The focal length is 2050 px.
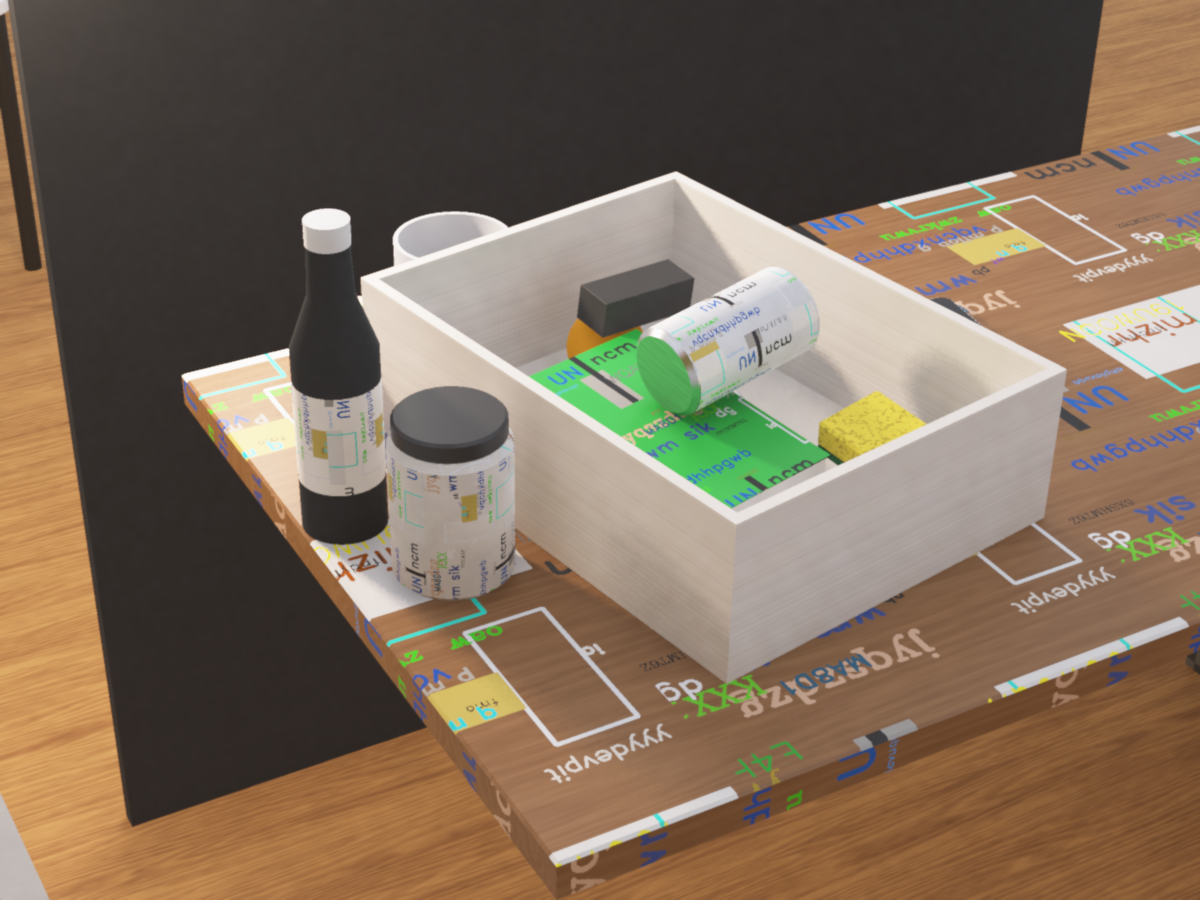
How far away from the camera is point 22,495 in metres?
2.783

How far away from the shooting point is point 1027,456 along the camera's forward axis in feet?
4.562

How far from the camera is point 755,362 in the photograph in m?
1.423

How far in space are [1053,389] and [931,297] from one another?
1.167ft

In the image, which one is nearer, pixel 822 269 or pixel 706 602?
pixel 706 602

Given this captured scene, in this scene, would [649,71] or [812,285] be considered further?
[649,71]

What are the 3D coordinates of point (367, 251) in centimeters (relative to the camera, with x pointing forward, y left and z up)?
(203.1, 23.0, 19.7)

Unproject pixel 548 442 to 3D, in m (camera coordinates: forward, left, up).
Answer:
(1.348, 0.034, 0.005)

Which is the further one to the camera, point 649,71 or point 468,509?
point 649,71

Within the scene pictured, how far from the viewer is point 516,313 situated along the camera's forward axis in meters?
1.577

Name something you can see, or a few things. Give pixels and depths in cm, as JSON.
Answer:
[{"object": "block", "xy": [635, 298], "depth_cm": 151.9}, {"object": "can", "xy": [727, 340], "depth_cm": 140.6}]

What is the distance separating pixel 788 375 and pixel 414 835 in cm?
86.6

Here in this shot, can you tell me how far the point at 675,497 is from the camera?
1254 millimetres

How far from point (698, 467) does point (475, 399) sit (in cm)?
16.4

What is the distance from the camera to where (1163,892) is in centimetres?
217.0

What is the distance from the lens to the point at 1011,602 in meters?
1.355

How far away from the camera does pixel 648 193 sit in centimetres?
161.4

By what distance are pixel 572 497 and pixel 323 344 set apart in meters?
0.190
